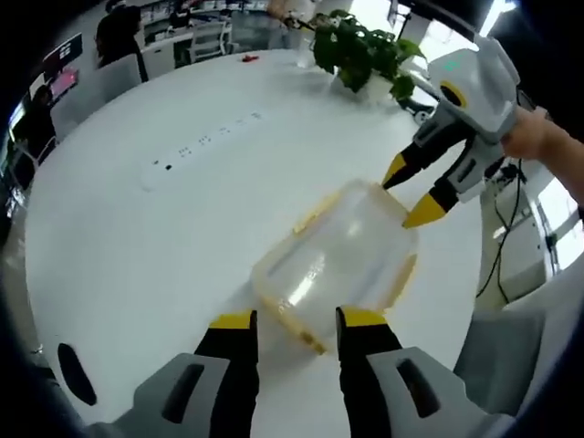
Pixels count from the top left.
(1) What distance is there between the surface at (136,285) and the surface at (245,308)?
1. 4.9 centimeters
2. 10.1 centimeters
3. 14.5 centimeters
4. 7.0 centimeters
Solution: 3. 14.5 centimeters
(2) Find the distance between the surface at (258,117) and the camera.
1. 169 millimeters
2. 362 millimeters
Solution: 2. 362 millimeters
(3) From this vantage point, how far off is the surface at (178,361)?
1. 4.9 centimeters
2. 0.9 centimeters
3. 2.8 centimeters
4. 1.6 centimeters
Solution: 1. 4.9 centimeters
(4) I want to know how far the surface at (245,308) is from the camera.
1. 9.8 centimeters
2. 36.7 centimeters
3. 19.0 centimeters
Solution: 3. 19.0 centimeters
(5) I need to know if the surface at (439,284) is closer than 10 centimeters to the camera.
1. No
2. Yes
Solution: 1. No
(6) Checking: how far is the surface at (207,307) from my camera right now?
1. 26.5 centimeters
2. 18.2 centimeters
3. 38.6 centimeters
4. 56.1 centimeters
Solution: 2. 18.2 centimeters
